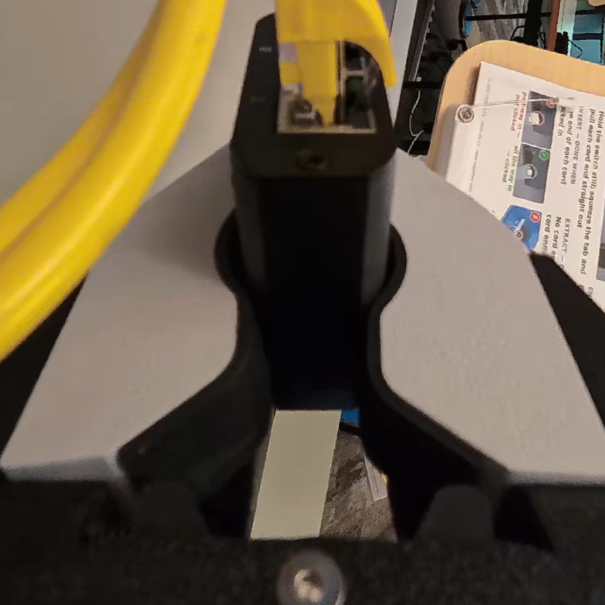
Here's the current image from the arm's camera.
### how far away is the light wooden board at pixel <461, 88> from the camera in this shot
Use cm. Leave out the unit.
39.1

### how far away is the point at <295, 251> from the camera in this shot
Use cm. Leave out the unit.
7.6

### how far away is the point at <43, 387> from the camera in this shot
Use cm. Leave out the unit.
7.4

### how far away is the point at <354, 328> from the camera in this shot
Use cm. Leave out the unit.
8.8

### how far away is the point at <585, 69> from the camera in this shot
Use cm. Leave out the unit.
39.9

